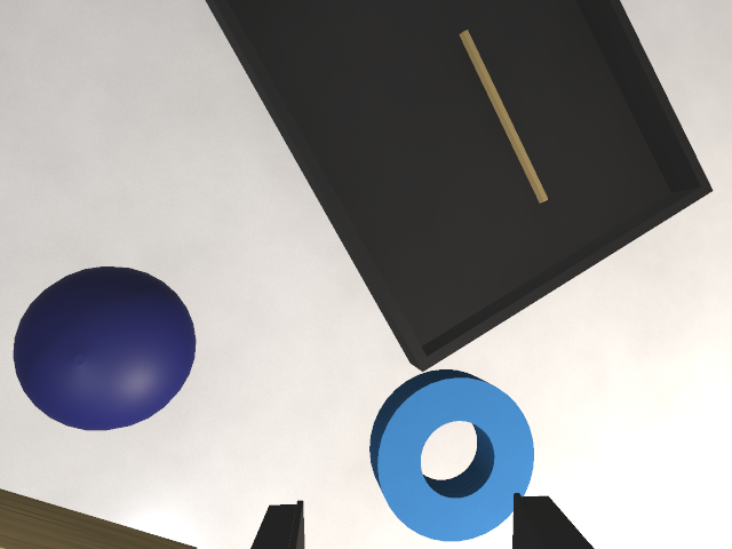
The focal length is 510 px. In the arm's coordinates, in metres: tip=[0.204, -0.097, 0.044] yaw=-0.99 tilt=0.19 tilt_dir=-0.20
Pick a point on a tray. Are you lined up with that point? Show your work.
Tray: at (454, 151)
Going straight down, the gripper lands at: (335, 386)
Gap right in the image ~ 0.056 m
Gap up in the image ~ 0.103 m
Image right, in the arm's axes = (cos(yaw), sin(yaw)) = (cos(-0.99), sin(-0.99)) = (0.549, -0.836)
Image up, in the arm's axes = (-sin(yaw), cos(yaw)) = (0.836, 0.549)
Move = gap right * image right + gap up * image up = 0.056 * (0.549, -0.836) + 0.103 * (0.836, 0.549) = (0.117, 0.010) m
New position = tip + move = (0.204, -0.097) + (0.117, 0.010) = (0.321, -0.087) m
Length of the move = sqrt(0.117**2 + 0.010**2) = 0.117 m
Lined up (within 0.02 m)? 0.117 >= 0.02, so no
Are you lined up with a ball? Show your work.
Ball: at (104, 348)
Going straight down, the gripper lands at: (335, 386)
Gap right in the image ~ -0.075 m
Gap up in the image ~ 0.029 m
Image right, in the arm's axes = (cos(yaw), sin(yaw)) = (cos(-0.99), sin(-0.99)) = (0.549, -0.836)
Image up, in the arm's axes = (-sin(yaw), cos(yaw)) = (0.836, 0.549)
Move = gap right * image right + gap up * image up = -0.075 * (0.549, -0.836) + 0.029 * (0.836, 0.549) = (-0.017, 0.079) m
New position = tip + move = (0.204, -0.097) + (-0.017, 0.079) = (0.187, -0.018) m
Length of the move = sqrt((-0.017)**2 + 0.079**2) = 0.081 m
Lined up (within 0.02 m)? 0.081 >= 0.02, so no
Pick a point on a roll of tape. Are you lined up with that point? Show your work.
Roll of tape: at (479, 483)
Going straight down, the gripper lands at: (335, 386)
Gap right in the image ~ 0.060 m
Gap up in the image ~ -0.040 m
Image right, in the arm's axes = (cos(yaw), sin(yaw)) = (cos(-0.99), sin(-0.99)) = (0.549, -0.836)
Image up, in the arm's axes = (-sin(yaw), cos(yaw)) = (0.836, 0.549)
Move = gap right * image right + gap up * image up = 0.060 * (0.549, -0.836) + (-0.040) * (0.836, 0.549) = (0.000, -0.072) m
New position = tip + move = (0.204, -0.097) + (0.000, -0.072) = (0.204, -0.169) m
Length of the move = sqrt(0.000**2 + (-0.072)**2) = 0.072 m
Lined up (within 0.02 m)? 0.072 >= 0.02, so no
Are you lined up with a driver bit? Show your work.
Driver bit: at (503, 116)
Going straight down, the gripper lands at: (335, 386)
Gap right in the image ~ 0.077 m
Gap up in the image ~ 0.118 m
Image right, in the arm's axes = (cos(yaw), sin(yaw)) = (cos(-0.99), sin(-0.99)) = (0.549, -0.836)
Image up, in the arm's axes = (-sin(yaw), cos(yaw)) = (0.836, 0.549)
Move = gap right * image right + gap up * image up = 0.077 * (0.549, -0.836) + 0.118 * (0.836, 0.549) = (0.141, 0.000) m
New position = tip + move = (0.204, -0.097) + (0.141, 0.000) = (0.345, -0.097) m
Length of the move = sqrt(0.141**2 + 0.000**2) = 0.141 m
Lined up (within 0.02 m)? 0.141 >= 0.02, so no
